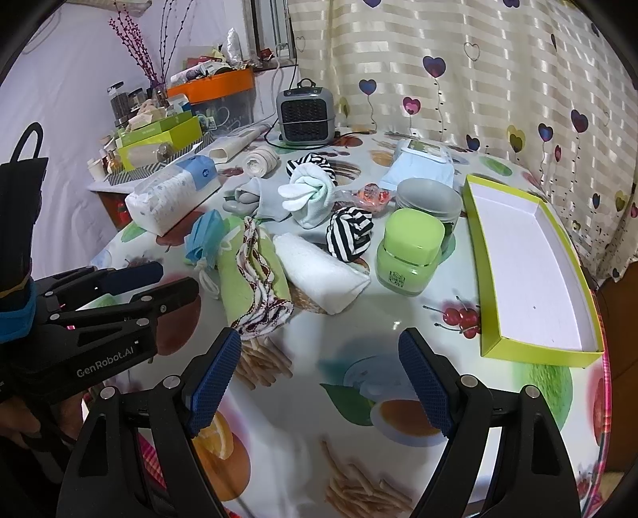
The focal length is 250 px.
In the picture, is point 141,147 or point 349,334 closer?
point 349,334

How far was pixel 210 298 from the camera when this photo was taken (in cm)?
22.1

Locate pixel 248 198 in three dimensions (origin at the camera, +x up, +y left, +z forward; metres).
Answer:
(0.080, 0.081, 0.271)

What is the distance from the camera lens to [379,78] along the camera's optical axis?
1.565 feet

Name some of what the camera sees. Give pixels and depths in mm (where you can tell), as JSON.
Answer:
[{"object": "striped sock ball", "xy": [349, 233], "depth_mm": 234}, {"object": "open green-edged box", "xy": [530, 267]}, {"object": "green jar", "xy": [411, 255], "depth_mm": 175}, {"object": "rolled white towel", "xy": [319, 275], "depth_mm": 207}]

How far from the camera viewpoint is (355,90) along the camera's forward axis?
52.4 centimetres

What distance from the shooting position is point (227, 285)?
193 millimetres

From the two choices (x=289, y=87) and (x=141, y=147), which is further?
(x=289, y=87)

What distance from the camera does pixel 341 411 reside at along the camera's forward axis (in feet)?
0.480

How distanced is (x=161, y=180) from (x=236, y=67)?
57.5 cm

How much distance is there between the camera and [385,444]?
126 millimetres

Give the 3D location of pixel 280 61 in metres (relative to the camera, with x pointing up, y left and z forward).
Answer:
(0.667, 0.119, 0.579)

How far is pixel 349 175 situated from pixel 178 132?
19.98 inches

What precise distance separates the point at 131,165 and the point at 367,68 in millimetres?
677

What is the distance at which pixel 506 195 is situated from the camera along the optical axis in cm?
29.2

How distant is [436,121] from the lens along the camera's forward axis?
20.58 inches

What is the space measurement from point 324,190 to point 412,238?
4.39 inches

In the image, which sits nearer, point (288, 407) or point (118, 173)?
point (288, 407)
